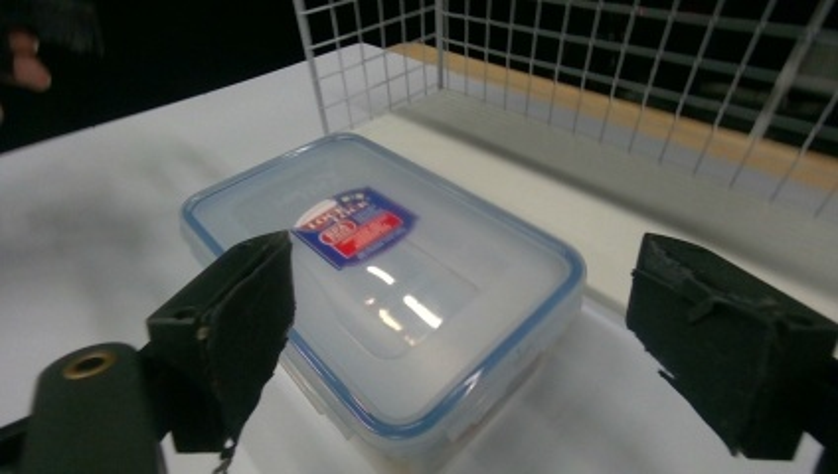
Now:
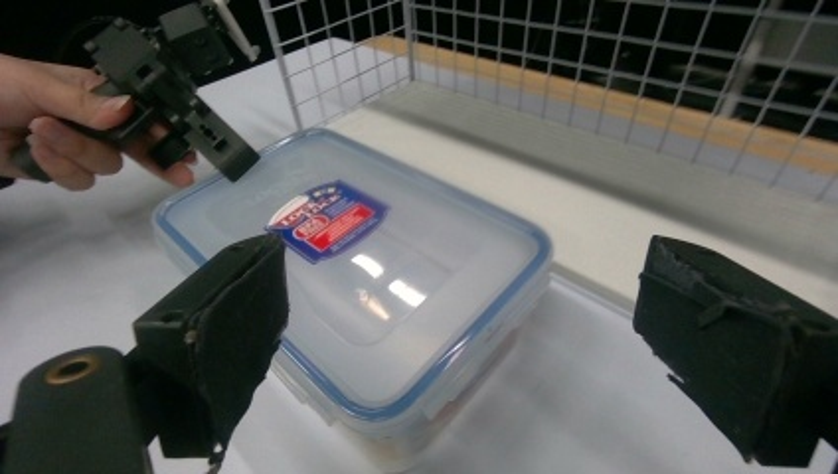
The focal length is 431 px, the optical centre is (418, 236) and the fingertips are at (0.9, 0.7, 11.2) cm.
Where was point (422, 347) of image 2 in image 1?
[447, 364]
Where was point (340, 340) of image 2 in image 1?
[363, 351]
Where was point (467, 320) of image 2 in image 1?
[495, 340]
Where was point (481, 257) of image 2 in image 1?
[511, 276]
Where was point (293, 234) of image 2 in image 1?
[319, 238]
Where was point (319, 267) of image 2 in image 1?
[344, 273]
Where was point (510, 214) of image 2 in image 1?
[543, 232]
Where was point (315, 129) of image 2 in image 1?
[344, 133]
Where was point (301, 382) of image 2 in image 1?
[320, 391]
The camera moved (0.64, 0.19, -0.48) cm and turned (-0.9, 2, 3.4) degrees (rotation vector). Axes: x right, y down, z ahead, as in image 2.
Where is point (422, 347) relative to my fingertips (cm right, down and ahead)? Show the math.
In image 1: (447, 364)
Lens distortion: small
Corrected for the turn = (447, 364) rotated by (0.9, -2, -3.4) degrees = (439, 355)
Shift in x = 439 - 422 = 17 px
Pixels from centre = 439 - 418 = 21 px
Depth = (focal length * move right - pixels from centre * move ahead) / shift = (431 * 0.64 - 21 * (-0.48)) / 17 = (275.84 - (-10.08)) / 17 = 285.92 / 17 = 16.8 cm
Right of the camera = (x - centre x) * depth / focal length = (422 - 418) * 16.8 / 431 = 0.2 cm
Down from the camera = (y - centre y) * depth / focal length = (347 - 236) * 16.8 / 431 = 4.3 cm
Offset = (right, down, depth) - fingertips = (0.2, 4.3, 16.8) - (0.9, 0.7, 11.2) = (-0.7, 3.6, 5.6) cm
If I closed now, would that point be between the fingertips? no
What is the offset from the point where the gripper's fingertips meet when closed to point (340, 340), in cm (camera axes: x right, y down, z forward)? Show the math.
In image 1: (363, 351)
Lens distortion: small
Corrected for the turn = (363, 351) rotated by (0.9, -2, -3.4) degrees = (355, 348)
Shift in x = 355 - 340 = 15 px
Pixels from centre = 355 - 418 = -63 px
Depth = (focal length * move right - pixels from centre * move ahead) / shift = (431 * 0.64 - (-63) * (-0.48)) / 15 = (275.84 - 30.24) / 15 = 245.6 / 15 = 16.4 cm
Right of the camera = (x - centre x) * depth / focal length = (340 - 418) * 16.4 / 431 = -3.0 cm
Down from the camera = (y - centre y) * depth / focal length = (340 - 236) * 16.4 / 431 = 4.0 cm
Offset = (right, down, depth) - fingertips = (-3.0, 4.0, 16.4) - (0.9, 0.7, 11.2) = (-3.9, 3.3, 5.2) cm
If I closed now, would that point be between the fingertips? no
